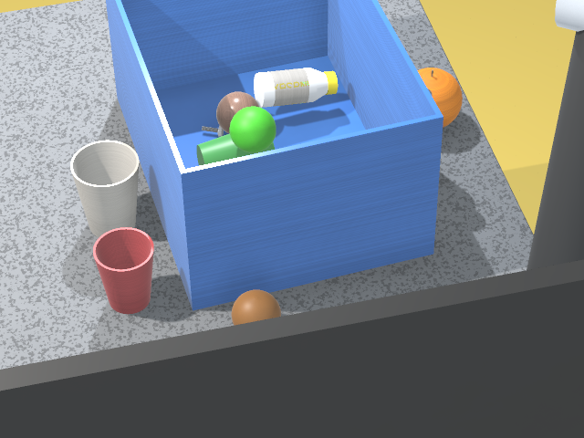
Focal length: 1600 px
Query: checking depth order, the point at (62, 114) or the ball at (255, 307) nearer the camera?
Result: The ball at (255, 307).
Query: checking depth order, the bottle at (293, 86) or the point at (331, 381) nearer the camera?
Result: The point at (331, 381).
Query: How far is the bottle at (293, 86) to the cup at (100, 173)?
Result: Around 28 cm.
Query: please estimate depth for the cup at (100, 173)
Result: Around 196 cm.
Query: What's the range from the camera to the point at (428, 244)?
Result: Around 192 cm.
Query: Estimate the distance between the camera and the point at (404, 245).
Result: Around 191 cm.
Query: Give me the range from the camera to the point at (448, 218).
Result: Around 197 cm.
